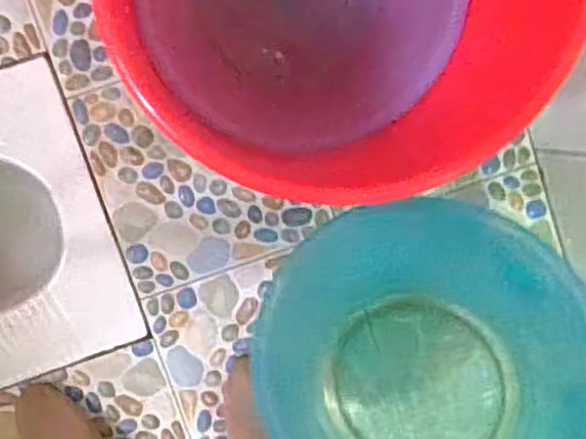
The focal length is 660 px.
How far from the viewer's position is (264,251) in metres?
0.926

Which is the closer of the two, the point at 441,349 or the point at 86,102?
the point at 86,102

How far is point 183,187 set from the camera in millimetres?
894

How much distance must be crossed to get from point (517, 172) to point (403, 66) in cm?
29.0

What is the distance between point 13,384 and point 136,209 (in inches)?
11.97

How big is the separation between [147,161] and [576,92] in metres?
0.527

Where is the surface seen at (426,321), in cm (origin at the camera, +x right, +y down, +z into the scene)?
(18.2, 14.0, 97.0)

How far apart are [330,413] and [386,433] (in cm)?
9.5

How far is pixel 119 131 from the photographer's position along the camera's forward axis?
34.36 inches

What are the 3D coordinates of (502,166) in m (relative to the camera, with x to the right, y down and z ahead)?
(0.276, -0.072, 0.938)

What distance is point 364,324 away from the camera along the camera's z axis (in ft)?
3.166

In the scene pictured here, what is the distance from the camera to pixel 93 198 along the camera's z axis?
880 millimetres

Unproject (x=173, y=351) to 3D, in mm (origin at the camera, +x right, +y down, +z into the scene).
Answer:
(-170, 186, 931)

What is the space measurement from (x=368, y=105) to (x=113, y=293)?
16.94 inches

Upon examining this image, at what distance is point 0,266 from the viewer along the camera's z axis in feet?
3.265

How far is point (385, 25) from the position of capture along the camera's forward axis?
0.745m

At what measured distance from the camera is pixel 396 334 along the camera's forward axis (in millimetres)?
970

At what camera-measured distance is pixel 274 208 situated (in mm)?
917

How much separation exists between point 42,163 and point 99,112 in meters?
0.106
